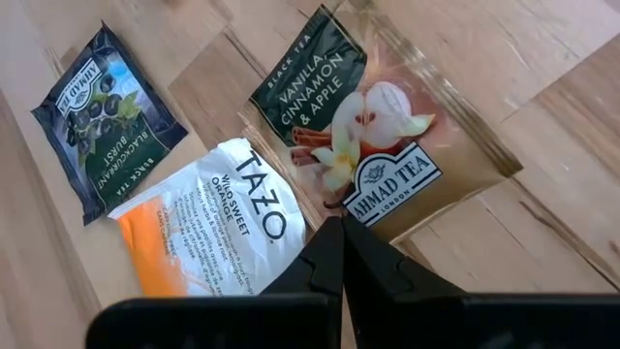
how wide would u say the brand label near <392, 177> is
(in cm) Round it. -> about 2 centimeters
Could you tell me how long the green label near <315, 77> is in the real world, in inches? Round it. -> about 2 inches
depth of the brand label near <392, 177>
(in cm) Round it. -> about 11 centimeters
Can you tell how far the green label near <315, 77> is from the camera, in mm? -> about 118 millimeters
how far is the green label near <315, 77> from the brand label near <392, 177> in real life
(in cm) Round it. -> about 5 centimeters
